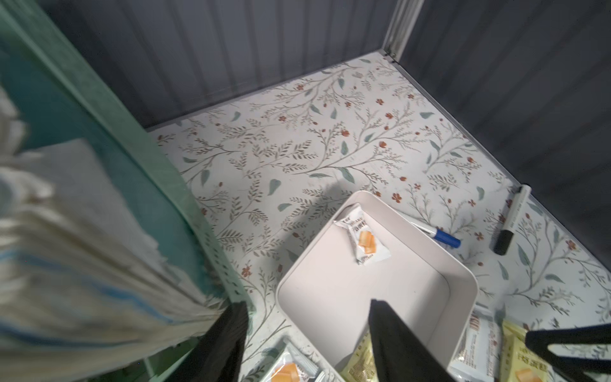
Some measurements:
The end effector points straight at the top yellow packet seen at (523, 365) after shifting 27.1 centimetres right and 21.3 centimetres down.
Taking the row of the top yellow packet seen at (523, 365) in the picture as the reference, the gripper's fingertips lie above it.
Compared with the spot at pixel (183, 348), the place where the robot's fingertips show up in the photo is higher.
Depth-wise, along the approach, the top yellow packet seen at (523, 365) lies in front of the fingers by 8.2 centimetres.
